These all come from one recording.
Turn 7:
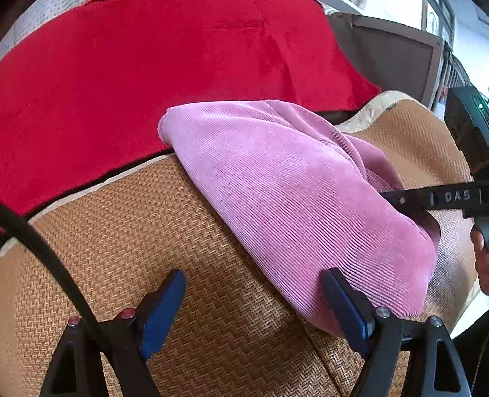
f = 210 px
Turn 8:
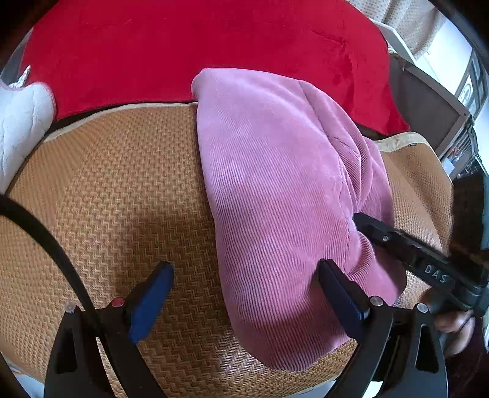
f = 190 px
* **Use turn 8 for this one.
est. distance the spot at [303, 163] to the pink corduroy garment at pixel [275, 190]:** 3.5 centimetres
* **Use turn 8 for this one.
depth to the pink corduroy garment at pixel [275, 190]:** 13.3 centimetres
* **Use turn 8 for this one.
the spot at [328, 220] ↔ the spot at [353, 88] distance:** 61.3 centimetres
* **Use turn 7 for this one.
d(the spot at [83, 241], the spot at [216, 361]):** 22.2 centimetres
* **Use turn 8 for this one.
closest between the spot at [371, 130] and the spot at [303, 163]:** the spot at [303, 163]
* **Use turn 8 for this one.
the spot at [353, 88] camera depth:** 45.7 centimetres
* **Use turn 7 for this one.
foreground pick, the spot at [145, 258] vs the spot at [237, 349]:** the spot at [237, 349]
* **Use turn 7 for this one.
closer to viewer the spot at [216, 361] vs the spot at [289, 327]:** the spot at [216, 361]
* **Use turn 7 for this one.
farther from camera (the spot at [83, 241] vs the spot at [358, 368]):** the spot at [83, 241]
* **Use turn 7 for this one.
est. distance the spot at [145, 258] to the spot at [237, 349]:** 13.4 centimetres
